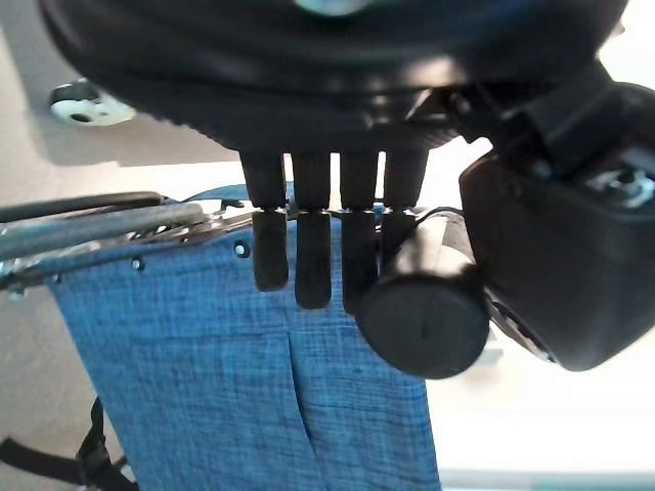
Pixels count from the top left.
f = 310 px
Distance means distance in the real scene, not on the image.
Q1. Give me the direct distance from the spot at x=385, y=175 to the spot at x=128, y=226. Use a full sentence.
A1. Measured point to point, the spot at x=385, y=175 and the spot at x=128, y=226 are 22 centimetres apart.

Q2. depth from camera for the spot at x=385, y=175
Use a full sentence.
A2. From the viewpoint of this photo, the spot at x=385, y=175 is 11 centimetres away.

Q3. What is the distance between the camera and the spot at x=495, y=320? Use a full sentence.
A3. The image puts the spot at x=495, y=320 at a depth of 9 centimetres.

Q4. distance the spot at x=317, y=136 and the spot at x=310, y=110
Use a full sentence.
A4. distance from the spot at x=317, y=136 to the spot at x=310, y=110 is roughly 1 centimetre

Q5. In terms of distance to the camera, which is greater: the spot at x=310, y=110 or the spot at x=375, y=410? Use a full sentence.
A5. Measured from the camera, the farther of the spot at x=310, y=110 and the spot at x=375, y=410 is the spot at x=375, y=410.

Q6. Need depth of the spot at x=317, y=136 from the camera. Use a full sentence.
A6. The camera sees the spot at x=317, y=136 at a depth of 7 centimetres.

